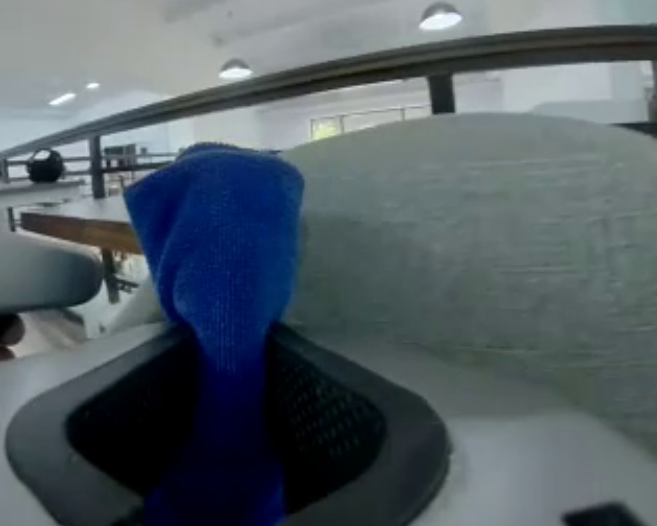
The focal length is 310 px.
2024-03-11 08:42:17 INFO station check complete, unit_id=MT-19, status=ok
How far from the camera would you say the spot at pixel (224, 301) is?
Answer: 0.3 ft
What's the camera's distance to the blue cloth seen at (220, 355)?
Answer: 0.3 ft
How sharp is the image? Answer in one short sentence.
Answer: The image is rather soft and slightly blurry.
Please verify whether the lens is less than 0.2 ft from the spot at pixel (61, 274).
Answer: no
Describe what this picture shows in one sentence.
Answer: A blue cloth stands upright in a dark gripper in front of a large pale rounded surface, with a dark rail, a wooden-edged table and ceiling lamps in the bright room behind.
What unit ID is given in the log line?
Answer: MT-19
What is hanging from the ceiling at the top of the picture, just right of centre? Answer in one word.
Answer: Lamp
